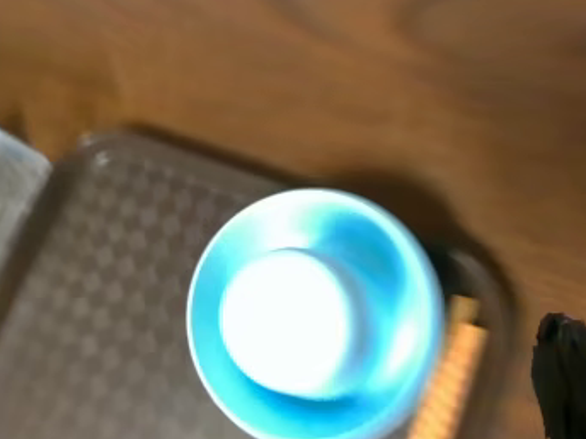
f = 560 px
In camera coordinates, the small white cup at pixel (293, 315) has a depth of 22.3 cm.
Horizontally, the small white cup at pixel (293, 315) is offset from the gripper to the right.
